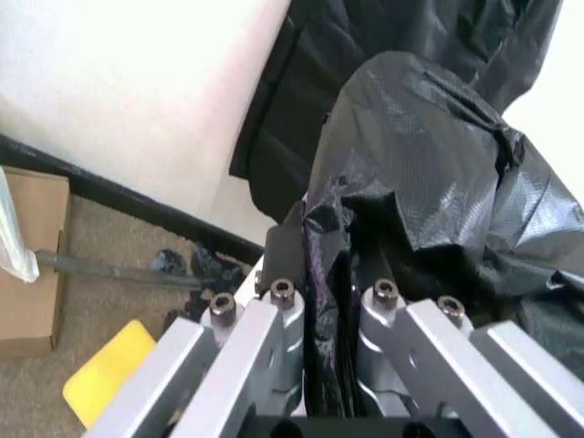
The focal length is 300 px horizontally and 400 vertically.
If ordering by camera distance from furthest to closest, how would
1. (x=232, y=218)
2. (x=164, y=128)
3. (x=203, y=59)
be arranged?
(x=232, y=218) → (x=164, y=128) → (x=203, y=59)

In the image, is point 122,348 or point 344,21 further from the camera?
point 122,348

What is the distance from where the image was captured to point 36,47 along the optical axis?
35.7cm

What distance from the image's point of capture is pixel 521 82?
1.138 ft

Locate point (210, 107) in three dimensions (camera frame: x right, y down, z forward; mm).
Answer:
(-113, -118, 407)

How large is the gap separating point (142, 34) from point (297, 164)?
0.217 meters

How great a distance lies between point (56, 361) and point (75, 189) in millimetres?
208

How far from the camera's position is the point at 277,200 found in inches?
15.88

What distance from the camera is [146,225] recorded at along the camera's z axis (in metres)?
0.546

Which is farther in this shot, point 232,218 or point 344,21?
point 232,218

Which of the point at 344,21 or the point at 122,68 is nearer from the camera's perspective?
the point at 344,21

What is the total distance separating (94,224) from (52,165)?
9.0 centimetres

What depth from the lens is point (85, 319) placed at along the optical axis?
441 mm

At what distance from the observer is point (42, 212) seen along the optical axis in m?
0.417

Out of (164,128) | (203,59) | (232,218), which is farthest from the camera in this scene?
(232,218)

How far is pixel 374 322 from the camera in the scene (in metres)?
0.089

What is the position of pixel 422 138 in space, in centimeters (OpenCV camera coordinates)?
(5.7, -2.7, 12.7)

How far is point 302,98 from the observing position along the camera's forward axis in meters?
0.342

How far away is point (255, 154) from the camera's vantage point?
0.390 metres

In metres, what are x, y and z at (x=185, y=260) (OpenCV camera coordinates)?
(-0.203, 0.056, 0.566)

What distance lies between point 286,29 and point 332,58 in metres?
0.056

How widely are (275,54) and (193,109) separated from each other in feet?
0.466

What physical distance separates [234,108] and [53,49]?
223 millimetres
